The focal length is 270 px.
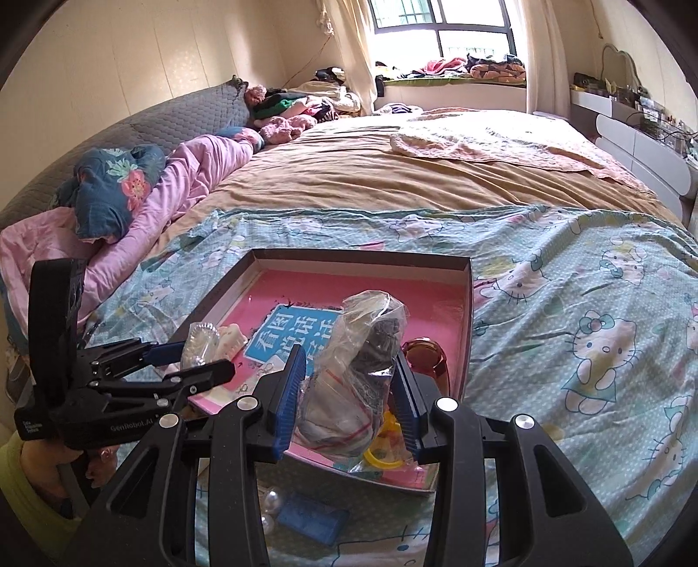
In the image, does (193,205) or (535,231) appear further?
(193,205)

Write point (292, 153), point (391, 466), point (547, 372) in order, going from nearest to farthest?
point (391, 466) → point (547, 372) → point (292, 153)

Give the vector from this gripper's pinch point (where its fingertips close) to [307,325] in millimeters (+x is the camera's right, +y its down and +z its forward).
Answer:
(-44, 5, 158)

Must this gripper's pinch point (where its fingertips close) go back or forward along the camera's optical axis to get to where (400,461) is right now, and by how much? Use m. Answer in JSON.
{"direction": "forward", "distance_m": 0.027}

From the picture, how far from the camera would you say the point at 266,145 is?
1382 mm

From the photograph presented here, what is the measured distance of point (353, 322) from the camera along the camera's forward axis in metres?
0.112

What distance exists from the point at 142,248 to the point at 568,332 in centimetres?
89.9

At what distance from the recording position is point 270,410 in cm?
7.5

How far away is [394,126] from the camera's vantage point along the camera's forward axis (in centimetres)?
103.6

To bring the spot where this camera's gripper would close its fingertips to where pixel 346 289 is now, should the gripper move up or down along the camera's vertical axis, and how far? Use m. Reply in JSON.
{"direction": "up", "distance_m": 0.034}

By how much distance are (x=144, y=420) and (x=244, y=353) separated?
177 millimetres

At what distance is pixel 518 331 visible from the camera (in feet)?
0.686

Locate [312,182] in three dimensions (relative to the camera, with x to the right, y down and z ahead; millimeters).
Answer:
(-90, -275, 660)

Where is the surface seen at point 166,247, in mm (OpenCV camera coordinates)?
(-464, -104, 571)

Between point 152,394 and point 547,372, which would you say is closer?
point 152,394

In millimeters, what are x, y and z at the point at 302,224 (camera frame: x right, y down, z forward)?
(-80, -116, 480)

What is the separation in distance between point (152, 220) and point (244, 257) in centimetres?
52.3

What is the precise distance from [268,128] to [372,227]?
142.6 cm

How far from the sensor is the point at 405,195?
48.5 cm

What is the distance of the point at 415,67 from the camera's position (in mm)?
2051

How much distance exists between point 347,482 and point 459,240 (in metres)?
0.310

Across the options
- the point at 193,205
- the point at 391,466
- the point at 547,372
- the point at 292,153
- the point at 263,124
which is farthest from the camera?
the point at 263,124

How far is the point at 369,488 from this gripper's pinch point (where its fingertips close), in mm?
115

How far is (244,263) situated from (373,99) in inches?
91.79

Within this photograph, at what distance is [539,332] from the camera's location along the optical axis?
0.671 ft

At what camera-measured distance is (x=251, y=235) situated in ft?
1.660
